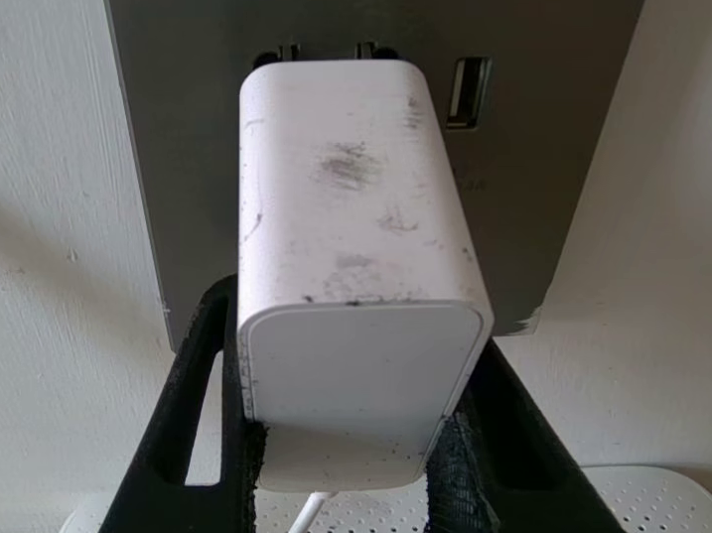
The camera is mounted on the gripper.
Question: If the image were flipped left-to-right, on which side of the dark grey wall socket would the white adapter be, left or right?
Answer: Right

Question: When pixel columns are numbered from the right, which object has the smaller column index, the dark grey wall socket or the white adapter?
Answer: The dark grey wall socket

Question: To drag a selection box from the center of the white adapter to the center of the dark grey wall socket in top-origin pixel coordinates, would the y displacement be negative or positive?
Answer: Negative

